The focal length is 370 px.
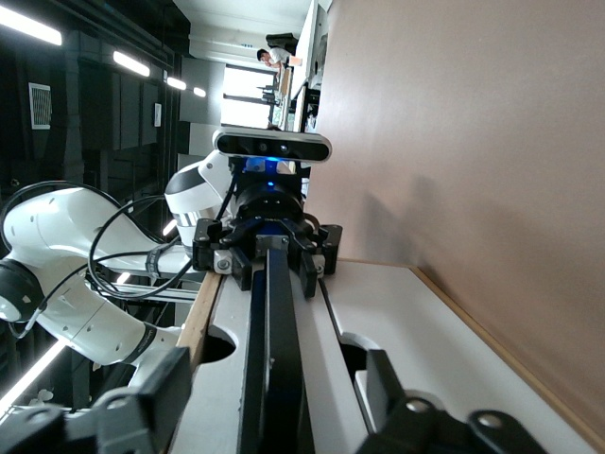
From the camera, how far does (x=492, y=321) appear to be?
0.846 feet

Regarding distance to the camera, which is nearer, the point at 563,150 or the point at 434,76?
the point at 563,150

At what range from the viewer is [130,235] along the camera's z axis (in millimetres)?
530

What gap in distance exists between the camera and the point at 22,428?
0.317ft

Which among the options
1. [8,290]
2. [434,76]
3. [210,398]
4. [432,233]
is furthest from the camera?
[8,290]

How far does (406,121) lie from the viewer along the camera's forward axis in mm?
463

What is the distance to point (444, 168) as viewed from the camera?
0.352 metres

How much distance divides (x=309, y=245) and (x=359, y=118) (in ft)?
1.622

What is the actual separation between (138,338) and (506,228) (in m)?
0.712

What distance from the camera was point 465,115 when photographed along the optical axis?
0.323 meters

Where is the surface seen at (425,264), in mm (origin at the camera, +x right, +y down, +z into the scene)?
(122, 36, 370)

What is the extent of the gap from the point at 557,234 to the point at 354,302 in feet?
0.449

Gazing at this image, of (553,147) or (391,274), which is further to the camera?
(391,274)

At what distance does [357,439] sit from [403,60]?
48.8 cm

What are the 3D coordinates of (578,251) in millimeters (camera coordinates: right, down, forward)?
(147, 12, 195)

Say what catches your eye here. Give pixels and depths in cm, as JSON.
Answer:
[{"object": "thin black bar handle", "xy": [278, 312], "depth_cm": 16.9}]

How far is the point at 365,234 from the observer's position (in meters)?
0.591

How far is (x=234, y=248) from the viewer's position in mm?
286
